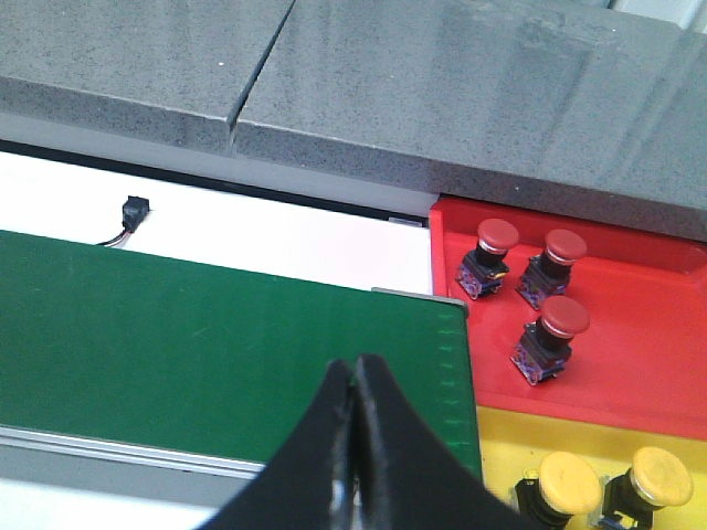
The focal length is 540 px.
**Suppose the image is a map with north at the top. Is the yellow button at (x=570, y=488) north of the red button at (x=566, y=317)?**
No.

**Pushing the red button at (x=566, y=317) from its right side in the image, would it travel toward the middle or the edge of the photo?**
The middle.

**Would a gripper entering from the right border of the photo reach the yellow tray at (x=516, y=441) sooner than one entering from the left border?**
Yes.

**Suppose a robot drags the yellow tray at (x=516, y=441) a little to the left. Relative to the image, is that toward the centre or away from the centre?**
Toward the centre.

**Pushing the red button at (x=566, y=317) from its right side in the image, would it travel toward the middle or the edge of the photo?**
The middle.

